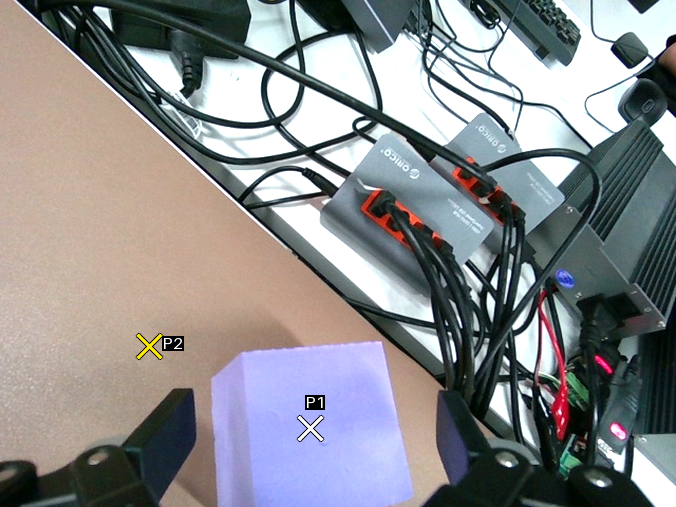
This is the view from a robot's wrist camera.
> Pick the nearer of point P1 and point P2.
Point P1.
